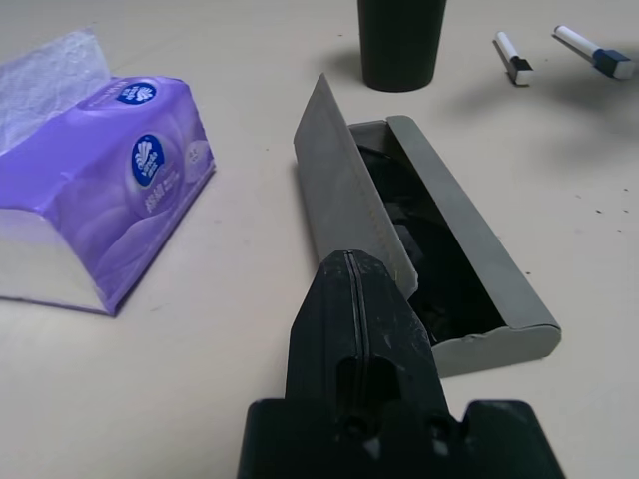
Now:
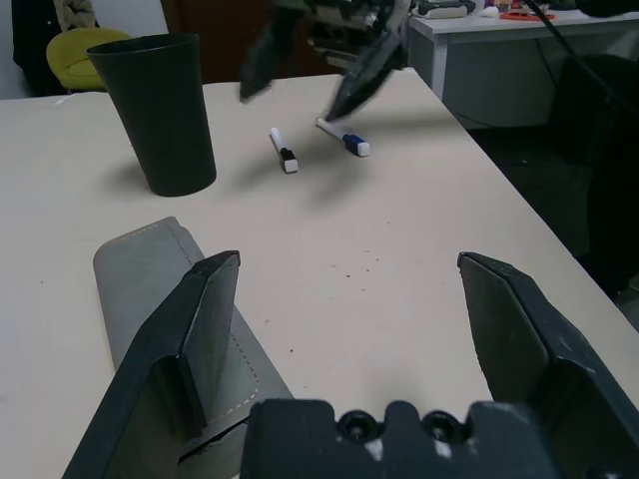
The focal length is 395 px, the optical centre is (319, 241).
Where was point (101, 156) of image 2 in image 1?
[310, 39]
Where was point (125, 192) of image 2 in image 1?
[335, 79]
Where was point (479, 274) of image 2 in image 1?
on the gripper
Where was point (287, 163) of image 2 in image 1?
[520, 73]
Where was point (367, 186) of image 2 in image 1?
[624, 117]
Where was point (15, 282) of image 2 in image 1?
[240, 146]
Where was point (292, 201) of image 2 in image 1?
[521, 119]
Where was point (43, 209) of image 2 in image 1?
[260, 83]
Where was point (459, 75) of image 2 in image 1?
out of view
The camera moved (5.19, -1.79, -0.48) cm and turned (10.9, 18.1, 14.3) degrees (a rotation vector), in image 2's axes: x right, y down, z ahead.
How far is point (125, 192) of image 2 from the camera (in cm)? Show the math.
Match in image 1: (335, 79)
Lens distortion: small
With the camera's turn undone = (335, 79) rotated by (-10.9, -18.1, -14.3) degrees = (179, 172)
Disparity in x = 179 - 125 = 54 px
Pixels from centre = 179 - 319 = -140 px
Depth = (focal length × move right - pixels from centre × move ahead) / disparity = (395 × 5.19 - (-140) × (-0.48)) / 54 = (2050.05 - 67.2) / 54 = 1982.85 / 54 = 36.7 cm
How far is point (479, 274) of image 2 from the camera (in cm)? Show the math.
Match in image 1: it moves with the camera, so can't triangulate
Depth by eye ≈ 10.9 cm
